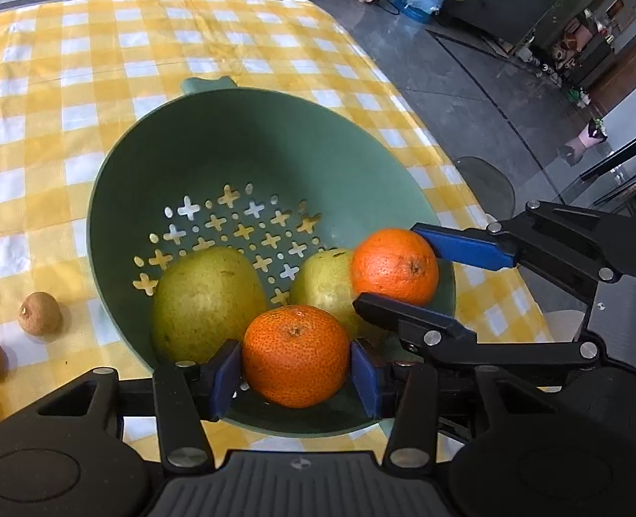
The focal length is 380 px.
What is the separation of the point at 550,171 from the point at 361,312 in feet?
7.069

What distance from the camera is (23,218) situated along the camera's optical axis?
0.623 feet

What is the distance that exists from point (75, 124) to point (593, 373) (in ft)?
1.136

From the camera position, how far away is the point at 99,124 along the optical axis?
24.7 cm

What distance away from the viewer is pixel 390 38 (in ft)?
5.300

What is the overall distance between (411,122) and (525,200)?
1.279 meters

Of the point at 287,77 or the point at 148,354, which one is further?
the point at 287,77

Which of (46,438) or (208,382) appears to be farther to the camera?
(208,382)

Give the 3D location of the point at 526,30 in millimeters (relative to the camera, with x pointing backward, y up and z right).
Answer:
(-2577, 2051, 1921)

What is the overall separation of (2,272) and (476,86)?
2.218 metres

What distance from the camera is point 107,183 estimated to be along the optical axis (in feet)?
0.493

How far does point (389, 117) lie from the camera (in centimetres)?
41.9

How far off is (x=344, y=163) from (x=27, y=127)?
248mm

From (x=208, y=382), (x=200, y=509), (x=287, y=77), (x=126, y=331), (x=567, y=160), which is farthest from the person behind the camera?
(x=567, y=160)

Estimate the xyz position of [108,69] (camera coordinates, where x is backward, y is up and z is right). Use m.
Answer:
(-0.273, 0.173, -0.189)

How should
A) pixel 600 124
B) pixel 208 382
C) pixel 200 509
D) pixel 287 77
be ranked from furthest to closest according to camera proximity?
pixel 600 124 → pixel 287 77 → pixel 208 382 → pixel 200 509

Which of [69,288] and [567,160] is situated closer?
[69,288]

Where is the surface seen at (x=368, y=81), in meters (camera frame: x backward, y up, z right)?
(-0.442, 0.225, 0.066)

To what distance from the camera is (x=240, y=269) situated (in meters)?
0.181

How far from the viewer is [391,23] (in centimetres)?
175.2

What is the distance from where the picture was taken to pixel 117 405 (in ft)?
0.268

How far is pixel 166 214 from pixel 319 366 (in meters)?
0.153

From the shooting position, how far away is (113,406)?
0.077 metres
